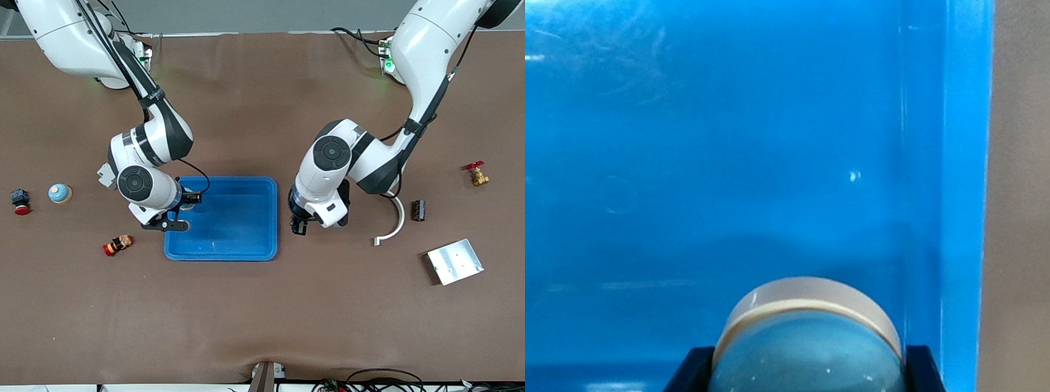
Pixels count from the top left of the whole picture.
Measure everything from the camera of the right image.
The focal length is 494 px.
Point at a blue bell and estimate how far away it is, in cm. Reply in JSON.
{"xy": [808, 383], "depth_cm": 12.5}
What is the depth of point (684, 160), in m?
0.188
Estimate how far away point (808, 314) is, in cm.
13.7
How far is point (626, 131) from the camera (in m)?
0.185
